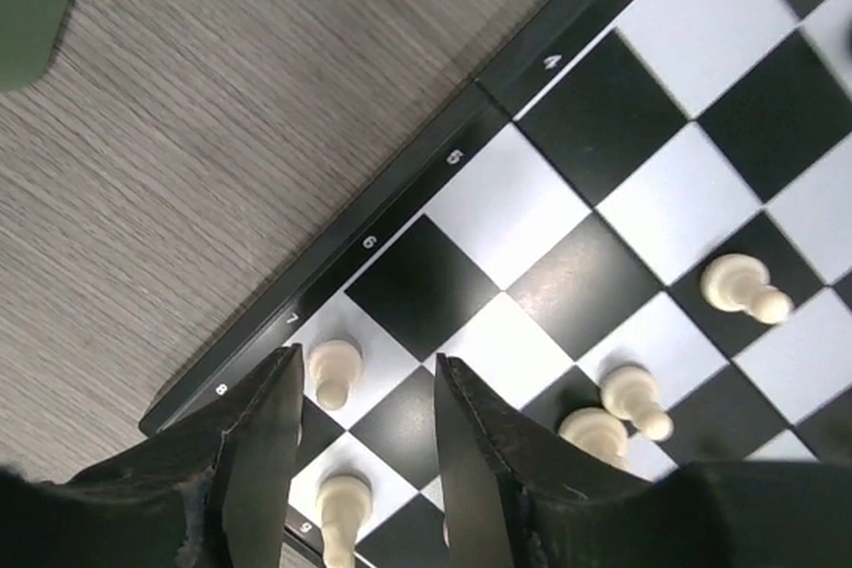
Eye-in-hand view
Would you disagree or agree that, from the camera's view, the pawn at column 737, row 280 is not on the gripper's right? Disagree.
From the camera's view, if a tape measure were pulled out from the gripper to reach the pawn, which way would it extend, right or left? Right.
